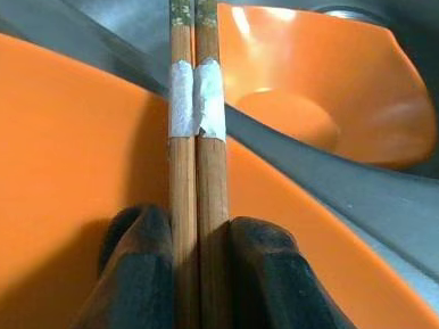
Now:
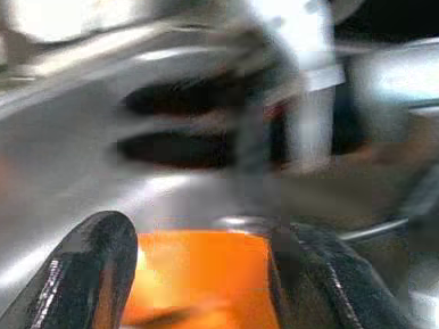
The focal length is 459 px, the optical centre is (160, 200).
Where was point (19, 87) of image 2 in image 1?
out of view
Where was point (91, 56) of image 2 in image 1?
out of view
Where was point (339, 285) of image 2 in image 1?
on the gripper
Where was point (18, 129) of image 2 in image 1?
out of view
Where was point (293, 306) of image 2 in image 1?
on the gripper
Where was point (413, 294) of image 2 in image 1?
out of view
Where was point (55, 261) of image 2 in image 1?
on the gripper
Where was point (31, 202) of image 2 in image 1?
out of view
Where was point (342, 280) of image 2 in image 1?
on the gripper
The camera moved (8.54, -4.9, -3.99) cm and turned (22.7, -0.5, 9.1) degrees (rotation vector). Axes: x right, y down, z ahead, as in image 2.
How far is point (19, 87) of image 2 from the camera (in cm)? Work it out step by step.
In image 1: out of view, so can't triangulate
Depth ≈ 47.5 cm
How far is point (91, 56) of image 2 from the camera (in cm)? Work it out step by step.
In image 1: out of view, so can't triangulate
Depth ≈ 55.0 cm
